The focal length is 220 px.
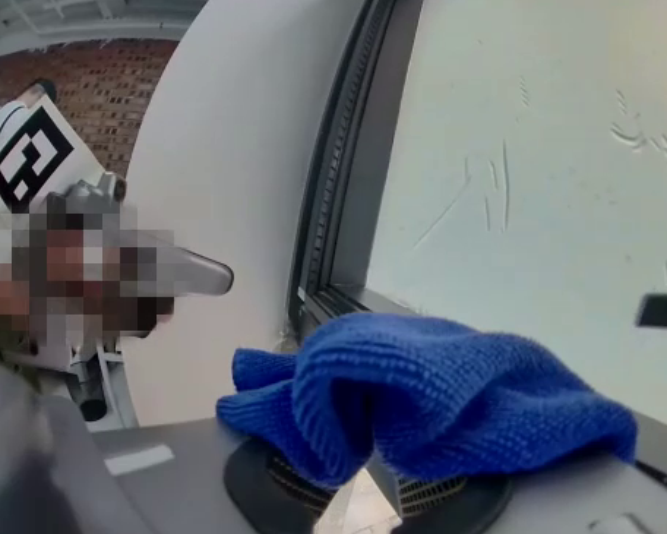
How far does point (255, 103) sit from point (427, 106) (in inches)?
10.34

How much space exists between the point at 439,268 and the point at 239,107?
14.83 inches

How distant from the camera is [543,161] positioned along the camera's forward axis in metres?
0.107

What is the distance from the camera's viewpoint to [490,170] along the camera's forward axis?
149mm

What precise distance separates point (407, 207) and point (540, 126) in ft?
0.525

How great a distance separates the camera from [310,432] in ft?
0.193

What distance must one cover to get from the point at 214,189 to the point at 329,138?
18.6 centimetres

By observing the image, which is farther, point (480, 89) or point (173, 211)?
point (173, 211)

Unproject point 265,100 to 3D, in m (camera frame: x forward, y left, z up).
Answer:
(0.318, 0.118, 0.269)

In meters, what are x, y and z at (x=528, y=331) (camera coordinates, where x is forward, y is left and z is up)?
(0.106, -0.126, -0.041)

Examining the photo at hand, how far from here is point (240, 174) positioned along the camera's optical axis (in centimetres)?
32.8

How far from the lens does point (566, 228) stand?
0.091 metres

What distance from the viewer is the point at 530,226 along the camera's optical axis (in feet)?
0.378

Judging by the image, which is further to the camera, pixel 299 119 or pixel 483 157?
pixel 299 119

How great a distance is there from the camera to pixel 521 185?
0.123 m

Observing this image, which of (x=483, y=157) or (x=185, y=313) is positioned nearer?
(x=483, y=157)

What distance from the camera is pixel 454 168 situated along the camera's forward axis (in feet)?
0.617
